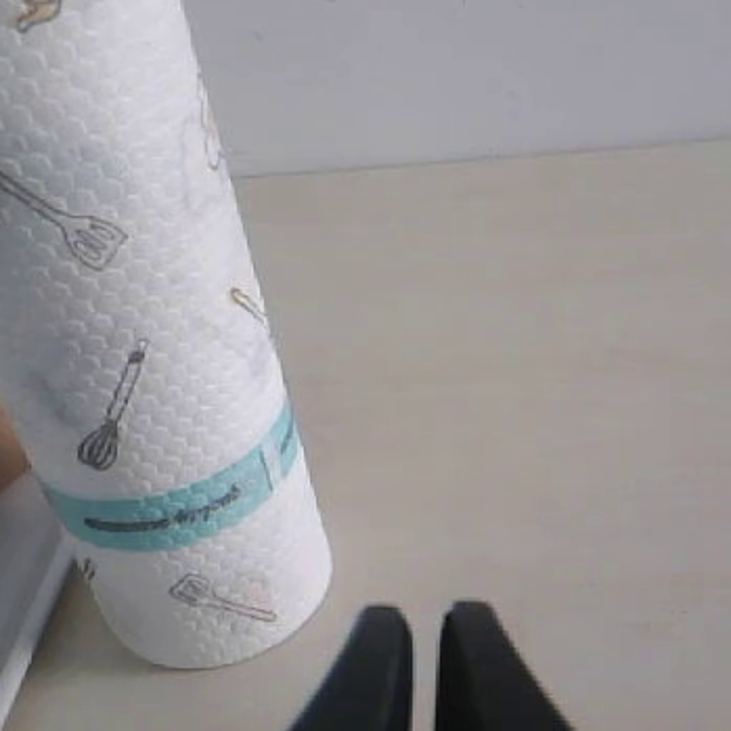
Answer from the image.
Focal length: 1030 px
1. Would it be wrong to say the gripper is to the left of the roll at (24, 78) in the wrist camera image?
yes
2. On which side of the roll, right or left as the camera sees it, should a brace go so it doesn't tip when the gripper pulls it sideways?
right
